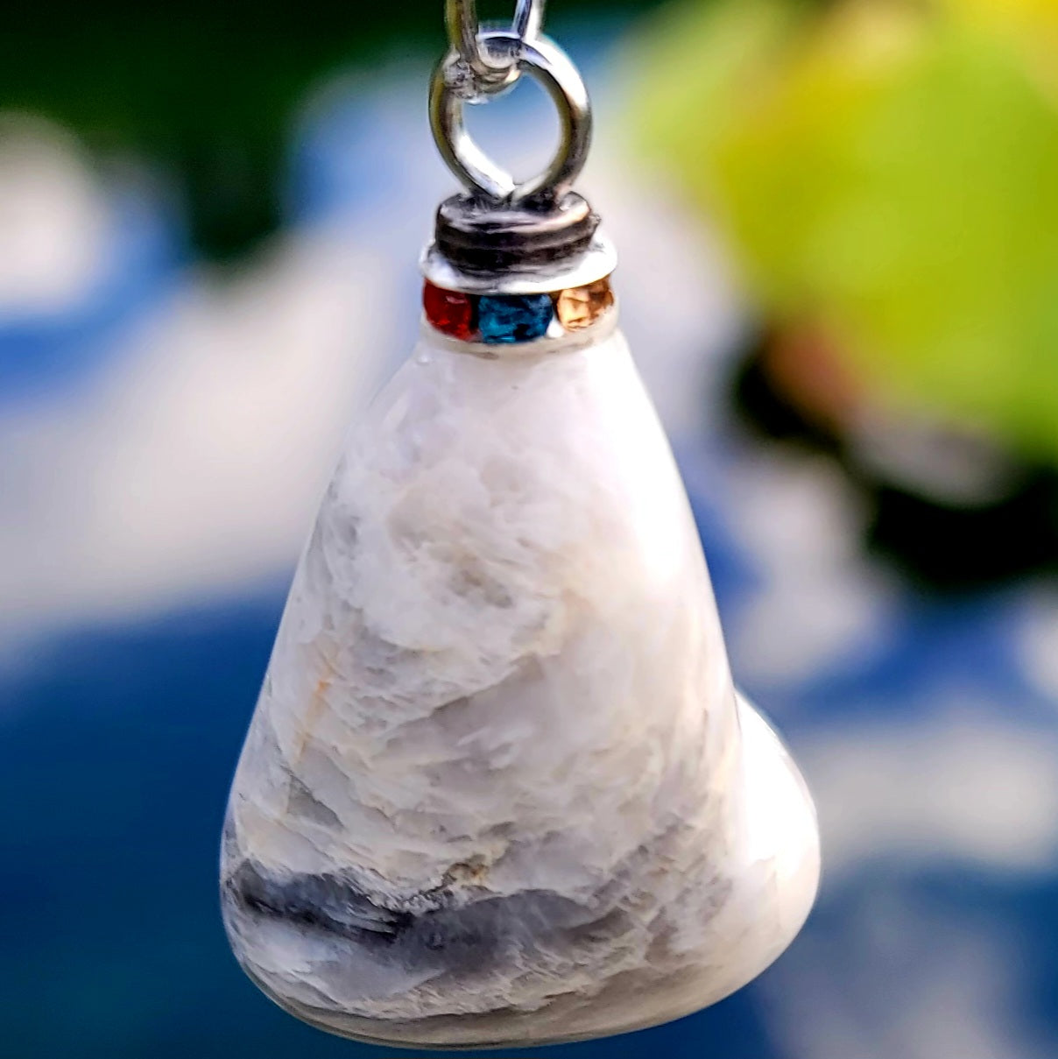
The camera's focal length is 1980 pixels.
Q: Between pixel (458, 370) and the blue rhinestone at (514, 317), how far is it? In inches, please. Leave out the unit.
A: 0.1
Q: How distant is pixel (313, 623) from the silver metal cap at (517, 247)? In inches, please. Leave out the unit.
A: 0.6
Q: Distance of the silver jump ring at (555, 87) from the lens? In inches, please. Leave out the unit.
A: 2.5
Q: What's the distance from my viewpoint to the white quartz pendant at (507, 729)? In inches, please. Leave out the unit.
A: 2.5
